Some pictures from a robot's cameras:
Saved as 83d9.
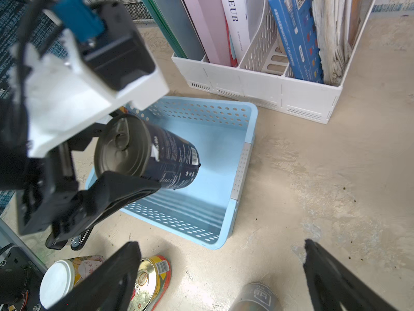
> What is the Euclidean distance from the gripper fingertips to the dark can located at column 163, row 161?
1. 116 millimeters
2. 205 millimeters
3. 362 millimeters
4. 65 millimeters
1
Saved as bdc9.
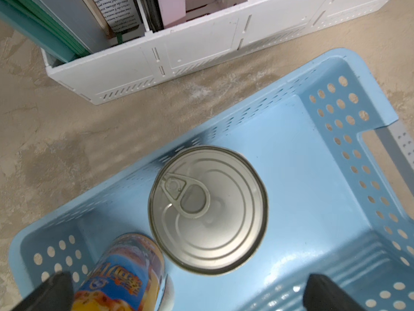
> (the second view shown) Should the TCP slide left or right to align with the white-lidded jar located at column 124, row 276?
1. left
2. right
1
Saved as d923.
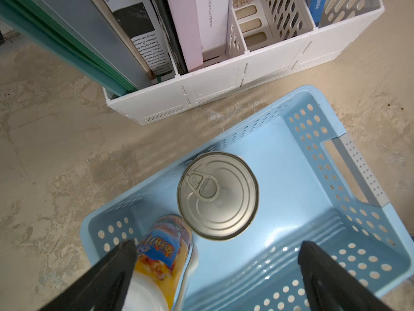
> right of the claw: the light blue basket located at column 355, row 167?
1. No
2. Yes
2
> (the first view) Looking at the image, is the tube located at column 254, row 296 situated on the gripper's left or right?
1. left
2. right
2
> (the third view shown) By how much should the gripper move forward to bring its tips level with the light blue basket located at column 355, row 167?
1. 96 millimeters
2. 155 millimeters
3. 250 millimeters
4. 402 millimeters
1
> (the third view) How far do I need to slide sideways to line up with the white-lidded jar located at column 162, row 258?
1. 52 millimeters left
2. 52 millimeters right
1
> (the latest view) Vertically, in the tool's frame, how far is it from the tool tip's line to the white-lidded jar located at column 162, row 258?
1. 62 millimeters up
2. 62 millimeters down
2
